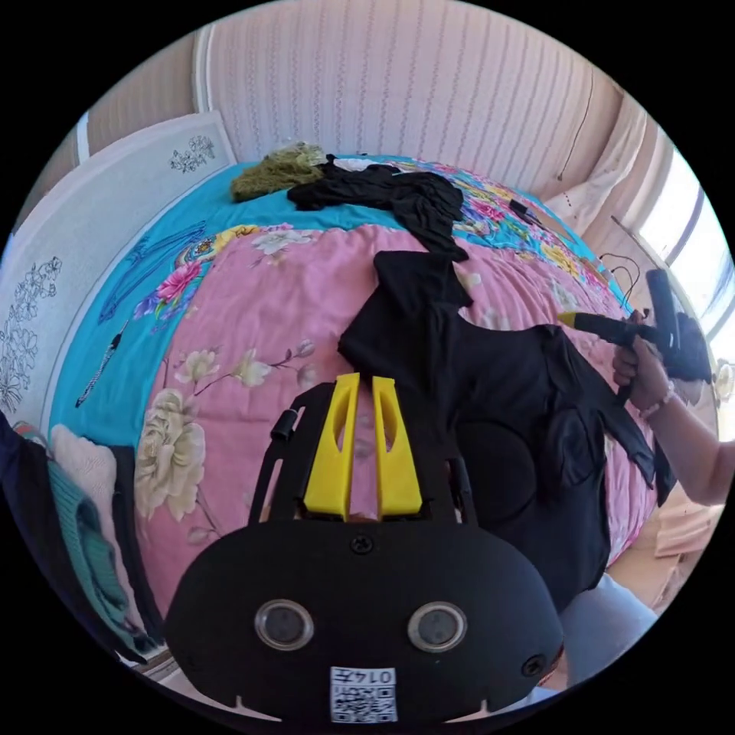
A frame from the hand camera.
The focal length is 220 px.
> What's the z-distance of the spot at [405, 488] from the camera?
65 mm
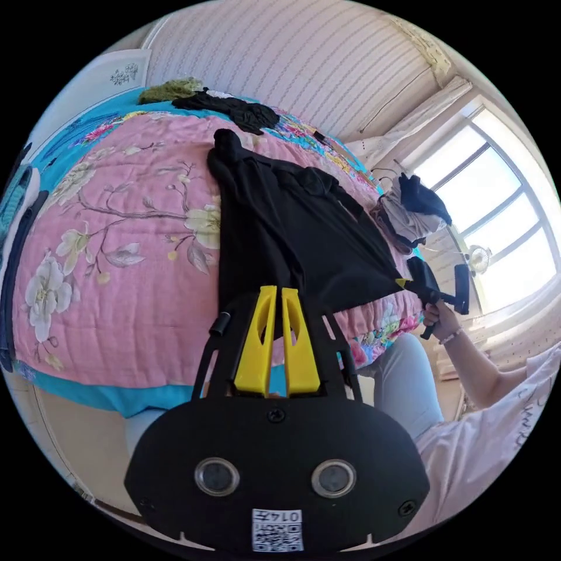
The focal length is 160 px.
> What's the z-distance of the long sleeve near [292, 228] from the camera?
335 mm
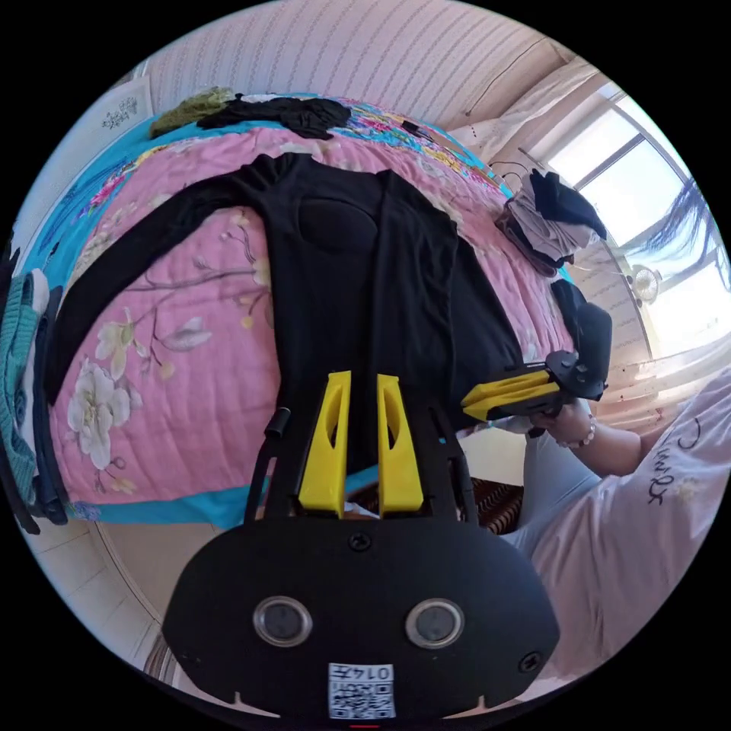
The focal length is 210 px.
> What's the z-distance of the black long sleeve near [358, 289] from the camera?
264 mm
